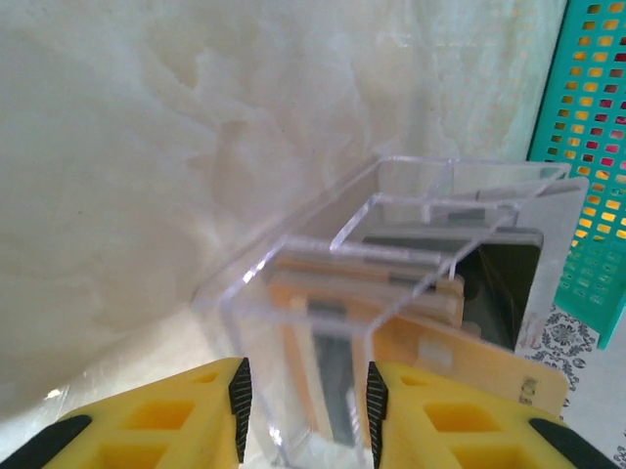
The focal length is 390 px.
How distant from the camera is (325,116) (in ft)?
0.413

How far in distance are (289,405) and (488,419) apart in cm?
10.9

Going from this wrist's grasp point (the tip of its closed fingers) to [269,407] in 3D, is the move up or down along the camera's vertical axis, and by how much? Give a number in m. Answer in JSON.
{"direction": "down", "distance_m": 0.032}

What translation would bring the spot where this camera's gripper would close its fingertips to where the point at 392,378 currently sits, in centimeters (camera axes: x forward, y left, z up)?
(-1.5, -1.7, 0.5)

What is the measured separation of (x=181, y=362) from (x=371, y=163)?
0.101m

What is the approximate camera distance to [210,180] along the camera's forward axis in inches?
3.93

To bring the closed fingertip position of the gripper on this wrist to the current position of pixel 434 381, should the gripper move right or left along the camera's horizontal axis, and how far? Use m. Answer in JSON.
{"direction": "right", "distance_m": 0.025}

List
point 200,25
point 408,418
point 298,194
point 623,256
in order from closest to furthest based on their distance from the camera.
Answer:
point 408,418 < point 200,25 < point 298,194 < point 623,256

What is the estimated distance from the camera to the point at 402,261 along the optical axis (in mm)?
115

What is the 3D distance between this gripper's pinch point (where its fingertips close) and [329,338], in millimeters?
15

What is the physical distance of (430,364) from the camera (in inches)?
3.84

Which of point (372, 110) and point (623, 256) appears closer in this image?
point (372, 110)

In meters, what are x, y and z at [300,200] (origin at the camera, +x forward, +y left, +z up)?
(0.130, 0.002, 0.012)

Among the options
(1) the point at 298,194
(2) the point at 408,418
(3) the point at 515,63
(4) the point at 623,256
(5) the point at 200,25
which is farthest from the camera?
(4) the point at 623,256

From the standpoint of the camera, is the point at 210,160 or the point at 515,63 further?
the point at 515,63

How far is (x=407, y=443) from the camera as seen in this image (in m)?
0.063

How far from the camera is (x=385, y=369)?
0.274 feet

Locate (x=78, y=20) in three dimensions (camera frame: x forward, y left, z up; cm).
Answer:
(6.8, 4.1, 3.9)

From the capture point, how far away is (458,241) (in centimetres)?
11.9

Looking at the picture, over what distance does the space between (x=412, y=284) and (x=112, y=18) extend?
0.299 feet

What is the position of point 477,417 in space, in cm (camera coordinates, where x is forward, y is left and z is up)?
(6.9, -3.1, -3.3)

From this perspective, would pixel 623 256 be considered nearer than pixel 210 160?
No

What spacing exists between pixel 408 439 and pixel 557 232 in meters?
0.107

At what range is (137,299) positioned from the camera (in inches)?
3.70

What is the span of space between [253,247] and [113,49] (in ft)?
0.210

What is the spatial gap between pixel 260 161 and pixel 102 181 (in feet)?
0.145

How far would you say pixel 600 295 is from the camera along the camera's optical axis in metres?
0.327
